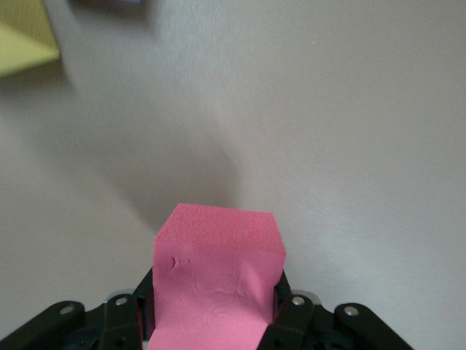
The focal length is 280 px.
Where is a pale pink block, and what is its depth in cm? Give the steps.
Position in the image: (219, 257)
Edge pixels: (153, 276), (276, 283)
Apparent size = sqrt((276 - 153)^2 + (283 - 276)^2) = 123 px
Physical size: about 5.4 cm
Depth = focal length * physical size / apparent size = 280 * 5.4 / 123 = 12.3 cm
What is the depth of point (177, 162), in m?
0.22
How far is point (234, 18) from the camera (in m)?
0.21
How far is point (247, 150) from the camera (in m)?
0.22
